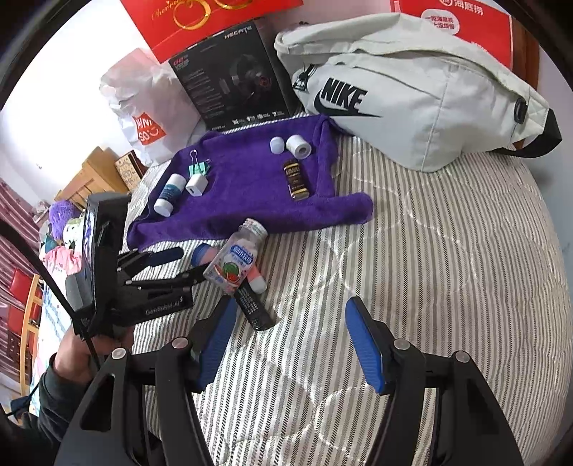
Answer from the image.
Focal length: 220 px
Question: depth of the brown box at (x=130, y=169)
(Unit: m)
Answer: 0.712 m

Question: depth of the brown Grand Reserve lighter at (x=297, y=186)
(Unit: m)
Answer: 0.278 m

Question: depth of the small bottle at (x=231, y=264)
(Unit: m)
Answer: 0.217 m

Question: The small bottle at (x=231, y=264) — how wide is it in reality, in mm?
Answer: 37 mm

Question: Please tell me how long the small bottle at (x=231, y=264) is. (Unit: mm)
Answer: 79 mm

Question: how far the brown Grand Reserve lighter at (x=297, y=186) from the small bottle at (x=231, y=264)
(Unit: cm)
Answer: 13.1 cm

